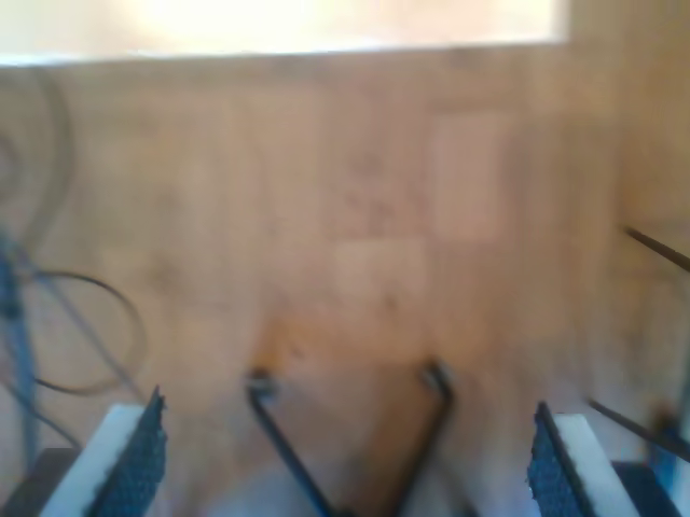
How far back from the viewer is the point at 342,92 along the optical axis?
14.18 inches

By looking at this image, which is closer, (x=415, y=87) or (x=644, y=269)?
(x=415, y=87)

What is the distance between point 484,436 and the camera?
0.428 meters

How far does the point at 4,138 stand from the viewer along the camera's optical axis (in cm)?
34.1

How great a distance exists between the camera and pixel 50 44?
0.332 meters

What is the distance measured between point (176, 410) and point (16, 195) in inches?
5.95

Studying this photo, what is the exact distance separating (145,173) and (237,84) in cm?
7.0

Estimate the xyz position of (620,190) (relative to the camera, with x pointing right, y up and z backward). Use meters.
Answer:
(0.162, 0.040, -0.400)

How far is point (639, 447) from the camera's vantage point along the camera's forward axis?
42.8cm

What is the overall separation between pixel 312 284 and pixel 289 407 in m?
0.079

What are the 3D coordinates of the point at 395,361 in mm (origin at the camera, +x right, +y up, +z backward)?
(26, -66, -408)

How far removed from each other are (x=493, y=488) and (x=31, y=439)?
0.290 m

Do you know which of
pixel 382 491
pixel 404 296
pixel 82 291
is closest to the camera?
pixel 82 291

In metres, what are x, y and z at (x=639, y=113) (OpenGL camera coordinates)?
(0.168, 0.084, -0.388)

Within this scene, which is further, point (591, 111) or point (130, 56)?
point (591, 111)

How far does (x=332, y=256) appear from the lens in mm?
385

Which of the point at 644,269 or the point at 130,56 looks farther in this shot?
the point at 644,269

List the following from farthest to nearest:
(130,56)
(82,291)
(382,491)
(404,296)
(382,491)
(404,296)
(82,291)
(130,56)

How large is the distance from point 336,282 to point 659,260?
20.5 cm

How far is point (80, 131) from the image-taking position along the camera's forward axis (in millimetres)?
345

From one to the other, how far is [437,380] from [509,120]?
160 millimetres

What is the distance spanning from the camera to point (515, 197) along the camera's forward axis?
0.391m

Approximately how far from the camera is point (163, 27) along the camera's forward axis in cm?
33.9
